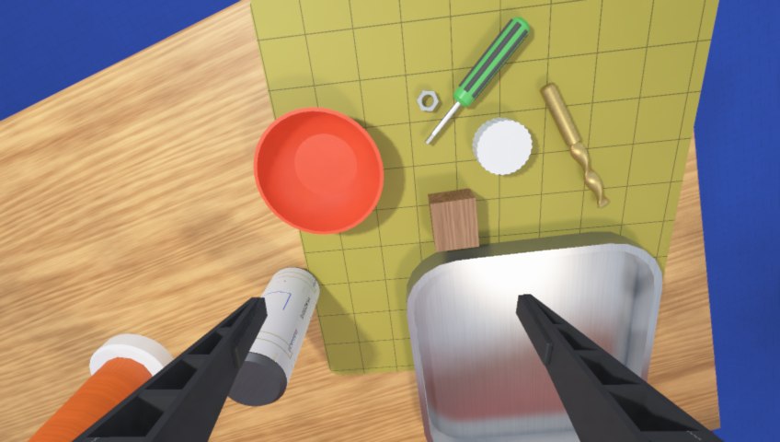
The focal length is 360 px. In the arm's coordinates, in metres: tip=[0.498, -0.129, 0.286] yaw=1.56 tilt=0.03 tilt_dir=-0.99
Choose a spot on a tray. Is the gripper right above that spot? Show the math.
Tray: at (492, 344)
Where the gripper would land: (395, 168)
Offset right in the picture ≈ 0.109 m
Offset up in the picture ≈ -0.206 m
Picture right, in the arm's axes = (cos(yaw), sin(yaw)) = (cos(1.56), sin(1.56)) = (0.011, 1.000)
Picture up, in the arm's axes = (-sin(yaw), cos(yaw)) = (-1.000, 0.011)
Move = offset right × picture right + offset up × picture up = 0.109 × (0.011, 1.000) + (-0.206) × (-1.000, 0.011) = (0.207, 0.107) m
Goal = tip + move = (0.498, -0.129) + (0.207, 0.107) = (0.705, -0.022) m
Distance to move = √(0.207² + 0.107²) = 0.233 m
Lined up (within 0.02 m)? 0.233 ≥ 0.02, so no
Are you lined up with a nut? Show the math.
Nut: at (433, 103)
Where the gripper would land: (395, 168)
Offset right in the picture ≈ 0.033 m
Offset up in the picture ≈ 0.058 m
Picture right, in the arm's axes = (cos(yaw), sin(yaw)) = (cos(1.56), sin(1.56)) = (0.011, 1.000)
Picture up, in the arm's axes = (-sin(yaw), cos(yaw)) = (-1.000, 0.011)
Move = offset right × picture right + offset up × picture up = 0.033 × (0.011, 1.000) + 0.058 × (-1.000, 0.011) = (-0.058, 0.034) m
Goal = tip + move = (0.498, -0.129) + (-0.058, 0.034) = (0.440, -0.095) m
Distance to move = √((-0.058)² + 0.034²) = 0.067 m
Lined up (within 0.02 m)? 0.067 ≥ 0.02, so no
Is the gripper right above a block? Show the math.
Block: at (453, 219)
Where the gripper would land: (395, 168)
Offset right in the picture ≈ 0.053 m
Offset up in the picture ≈ -0.040 m
Picture right, in the arm's axes = (cos(yaw), sin(yaw)) = (cos(1.56), sin(1.56)) = (0.011, 1.000)
Picture up, in the arm's axes = (-sin(yaw), cos(yaw)) = (-1.000, 0.011)
Move = offset right × picture right + offset up × picture up = 0.053 × (0.011, 1.000) + (-0.040) × (-1.000, 0.011) = (0.041, 0.053) m
Goal = tip + move = (0.498, -0.129) + (0.041, 0.053) = (0.539, -0.076) m
Distance to move = √(0.041² + 0.053²) = 0.067 m
Lined up (within 0.02 m)? 0.067 ≥ 0.02, so no
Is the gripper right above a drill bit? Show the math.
Drill bit: at (572, 139)
Where the gripper would land: (395, 168)
Offset right in the picture ≈ 0.156 m
Offset up in the picture ≈ 0.028 m
Picture right, in the arm's axes = (cos(yaw), sin(yaw)) = (cos(1.56), sin(1.56)) = (0.011, 1.000)
Picture up, in the arm's axes = (-sin(yaw), cos(yaw)) = (-1.000, 0.011)
Move = offset right × picture right + offset up × picture up = 0.156 × (0.011, 1.000) + 0.028 × (-1.000, 0.011) = (-0.026, 0.156) m
Goal = tip + move = (0.498, -0.129) + (-0.026, 0.156) = (0.472, 0.027) m
Distance to move = √((-0.026)² + 0.156²) = 0.158 m
Lined up (within 0.02 m)? 0.158 ≥ 0.02, so no
